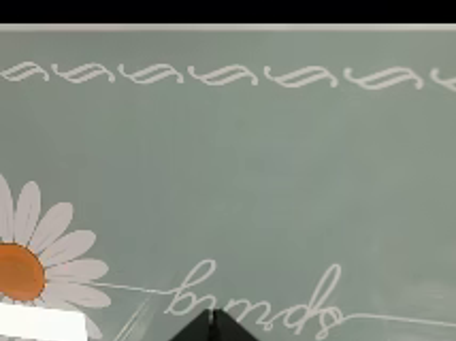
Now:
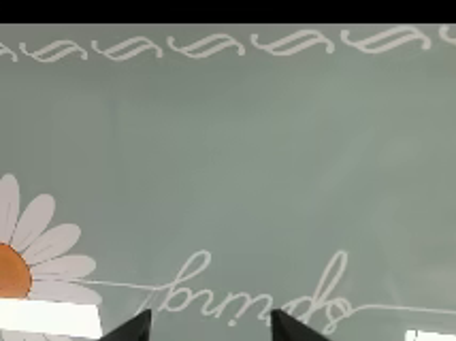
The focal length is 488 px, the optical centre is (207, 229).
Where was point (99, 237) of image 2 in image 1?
[112, 243]
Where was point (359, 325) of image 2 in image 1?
[349, 332]
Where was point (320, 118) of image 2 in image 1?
[322, 144]
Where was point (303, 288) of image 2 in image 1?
[299, 297]
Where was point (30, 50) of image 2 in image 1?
[62, 70]
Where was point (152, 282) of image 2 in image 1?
[160, 287]
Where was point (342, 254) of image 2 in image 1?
[336, 267]
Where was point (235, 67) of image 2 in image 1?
[248, 95]
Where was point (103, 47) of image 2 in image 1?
[129, 72]
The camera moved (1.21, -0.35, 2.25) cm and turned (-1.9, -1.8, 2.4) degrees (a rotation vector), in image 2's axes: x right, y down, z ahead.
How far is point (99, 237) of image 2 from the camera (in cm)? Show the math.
Match in image 1: (112, 243)
Lens distortion: small
With the camera's turn undone = (112, 243) rotated by (1.9, 1.8, -2.4) degrees = (128, 230)
Parallax in x = 128 - 99 = 29 px
Pixels from centre = 128 - 207 = -79 px
Depth = (focal length * move right - pixels from centre * move ahead) / parallax = (488 * 1.21 - (-79) * 2.25) / 29 = (590.48 - (-177.75)) / 29 = 768.23 / 29 = 26.5 cm
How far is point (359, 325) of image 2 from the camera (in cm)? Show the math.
Match in image 1: (349, 332)
Lens distortion: small
With the camera's turn undone = (349, 332) rotated by (1.9, 1.8, -2.4) degrees = (369, 310)
Parallax in y = 310 - 325 = -15 px
Pixels from centre = 310 - 229 = 81 px
Depth = (focal length * move down - pixels from centre * move ahead) / parallax = (488 * (-0.35) - 81 * 2.25) / (-15) = (-170.8 - 182.25) / (-15) = -353.05 / (-15) = 23.5 cm
